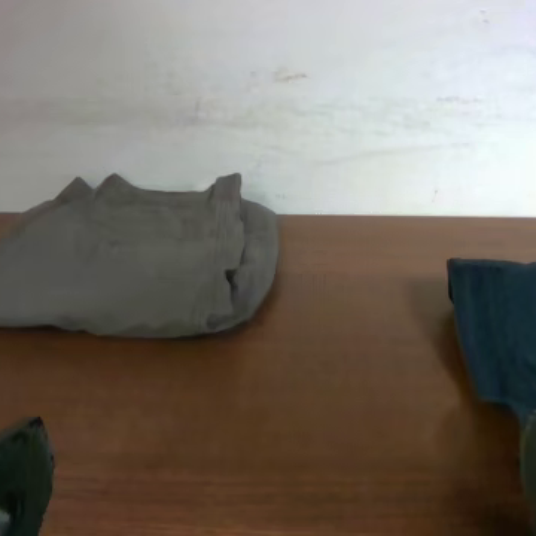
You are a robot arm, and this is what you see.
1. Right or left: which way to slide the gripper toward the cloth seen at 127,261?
Left for the cloth seen at 127,261.
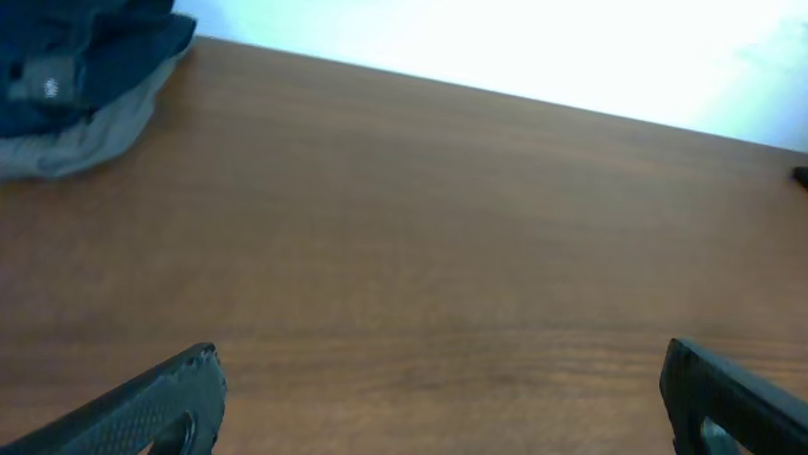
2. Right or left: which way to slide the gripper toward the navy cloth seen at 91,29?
Left for the navy cloth seen at 91,29.
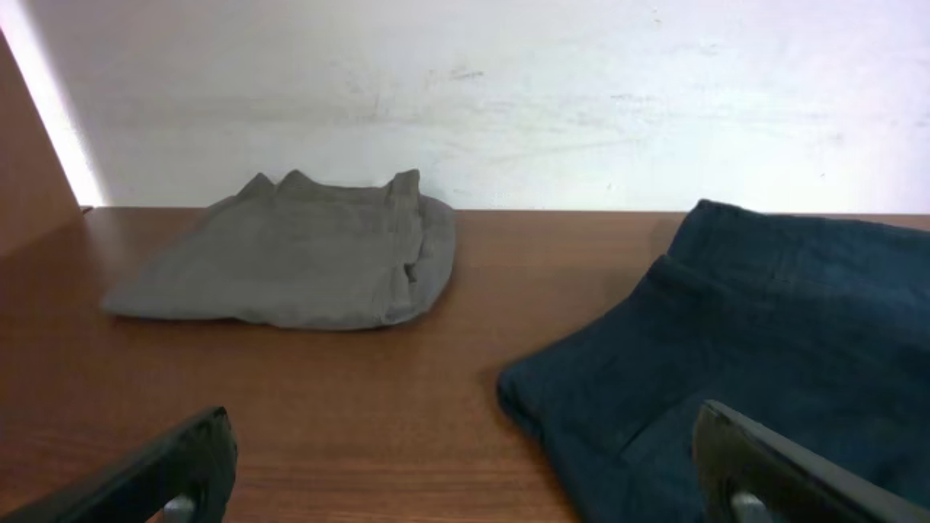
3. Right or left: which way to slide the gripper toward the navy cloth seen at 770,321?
Right for the navy cloth seen at 770,321.
